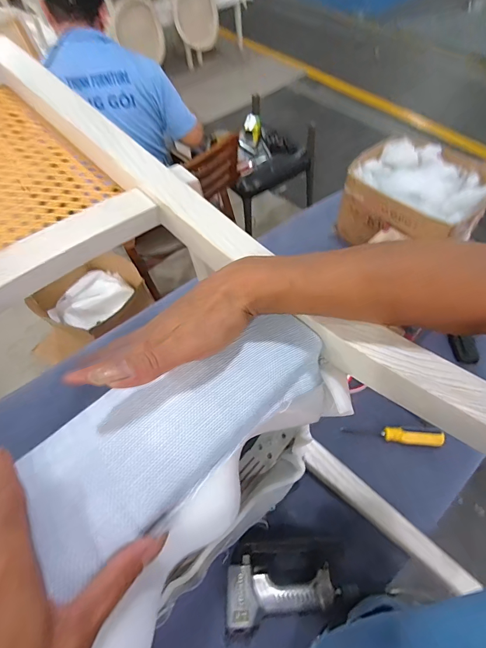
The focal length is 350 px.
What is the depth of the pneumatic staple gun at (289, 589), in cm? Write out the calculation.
Edges: (226, 594), (340, 594)
Actual size ≈ 18.9 cm
Size in pixels = 340 - 226 = 114 px
Depth = focal length × actual size / size in pixels = 350 × 18.9 / 114 = 58.0 cm
